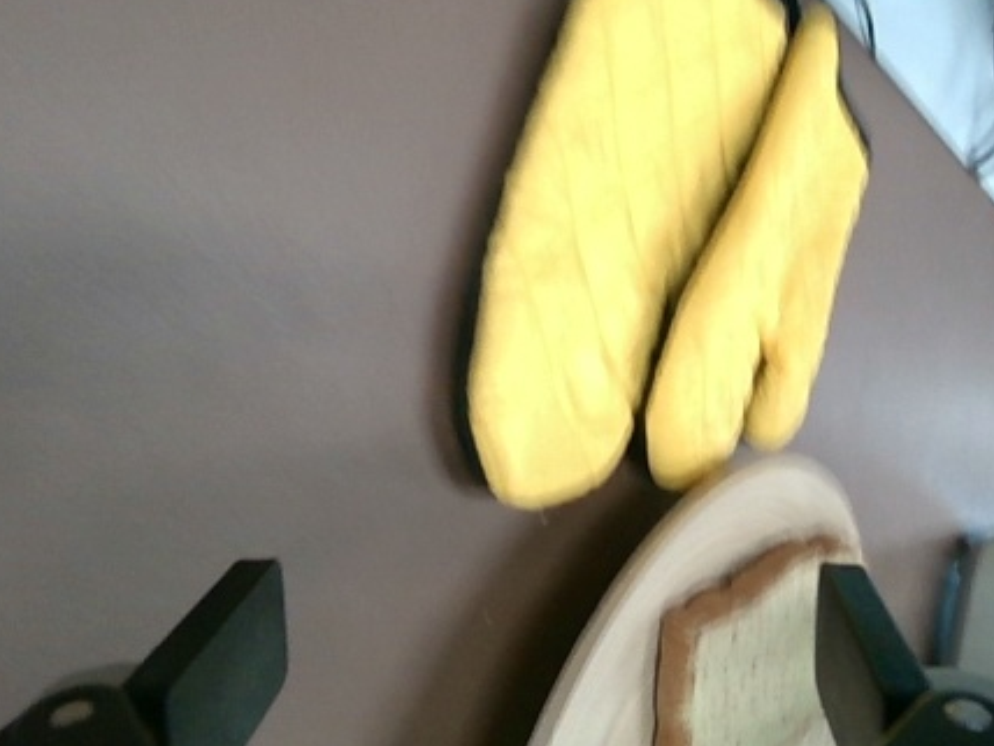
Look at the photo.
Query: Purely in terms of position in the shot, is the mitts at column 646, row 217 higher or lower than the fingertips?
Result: In the shot, the mitts at column 646, row 217 appears higher than the fingertips.
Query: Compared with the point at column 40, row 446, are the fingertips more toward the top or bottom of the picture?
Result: The fingertips are closer to the bottom edge than the point at column 40, row 446.
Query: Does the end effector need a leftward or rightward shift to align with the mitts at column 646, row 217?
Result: I'd say right.
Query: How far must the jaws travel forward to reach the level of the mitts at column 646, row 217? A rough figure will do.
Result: Approximately 7 inches.
